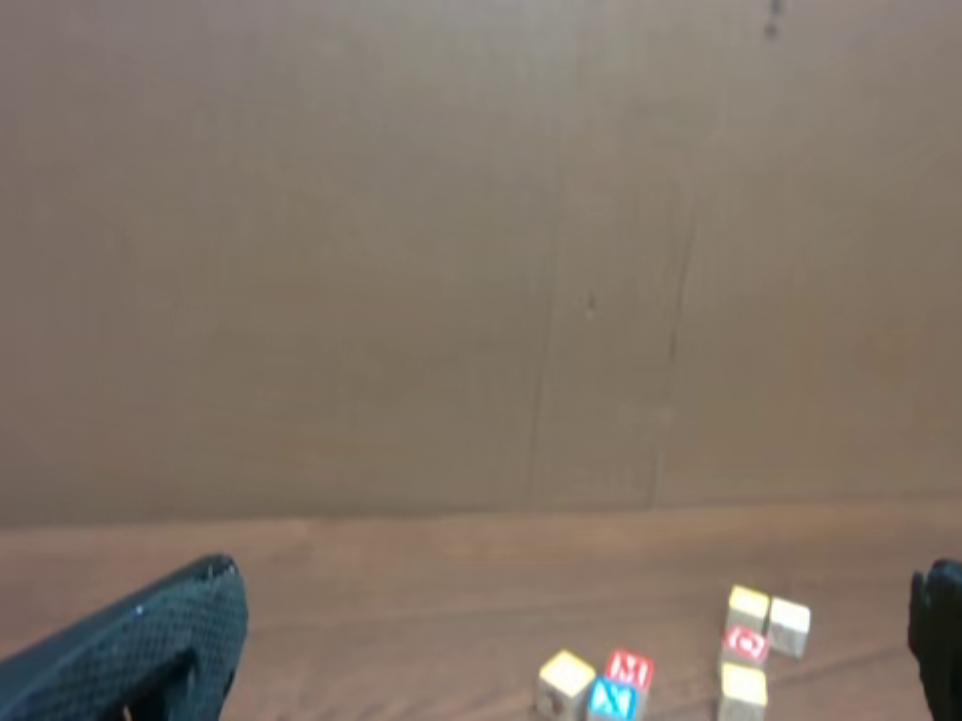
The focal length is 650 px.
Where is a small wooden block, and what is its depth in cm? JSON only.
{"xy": [792, 617], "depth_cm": 54.1}
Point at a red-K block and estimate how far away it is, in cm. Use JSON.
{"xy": [632, 669], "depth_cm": 46.4}
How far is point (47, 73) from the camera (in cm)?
51.8
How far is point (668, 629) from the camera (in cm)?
55.5
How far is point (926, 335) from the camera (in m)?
0.80
